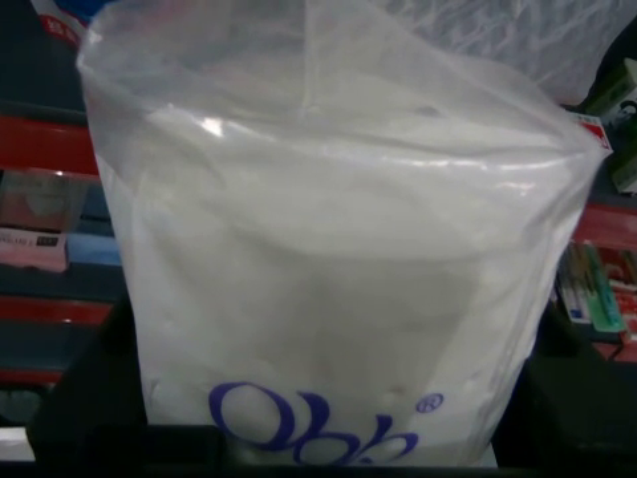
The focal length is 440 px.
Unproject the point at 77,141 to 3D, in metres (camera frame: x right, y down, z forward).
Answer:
(-0.162, -0.066, 0.283)

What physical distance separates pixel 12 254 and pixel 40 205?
0.081 m

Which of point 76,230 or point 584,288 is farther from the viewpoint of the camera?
point 584,288

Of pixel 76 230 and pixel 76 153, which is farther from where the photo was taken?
pixel 76 230

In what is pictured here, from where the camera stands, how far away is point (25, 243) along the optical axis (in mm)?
604

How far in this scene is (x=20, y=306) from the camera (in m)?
0.608

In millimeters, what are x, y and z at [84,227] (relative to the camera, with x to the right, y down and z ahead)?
(-351, -17, 630)

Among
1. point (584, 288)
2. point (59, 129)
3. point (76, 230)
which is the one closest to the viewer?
point (59, 129)

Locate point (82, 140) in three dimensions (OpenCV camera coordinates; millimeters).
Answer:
(-159, -67, 284)

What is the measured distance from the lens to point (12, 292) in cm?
60.0

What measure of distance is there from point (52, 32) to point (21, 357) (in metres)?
0.791

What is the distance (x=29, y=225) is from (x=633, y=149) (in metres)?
0.724

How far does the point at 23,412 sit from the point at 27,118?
0.879m

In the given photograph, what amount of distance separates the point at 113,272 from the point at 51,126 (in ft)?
1.373

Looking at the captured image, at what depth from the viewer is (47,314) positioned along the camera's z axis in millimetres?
623

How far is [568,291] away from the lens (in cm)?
87.6

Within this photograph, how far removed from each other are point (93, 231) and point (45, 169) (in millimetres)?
372

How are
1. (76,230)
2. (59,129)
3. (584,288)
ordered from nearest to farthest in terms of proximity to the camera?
(59,129) < (76,230) < (584,288)

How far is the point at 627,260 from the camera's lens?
954 mm

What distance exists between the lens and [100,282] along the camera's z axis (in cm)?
64.1

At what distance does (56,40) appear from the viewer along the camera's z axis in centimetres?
29.8

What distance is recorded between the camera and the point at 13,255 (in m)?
0.598
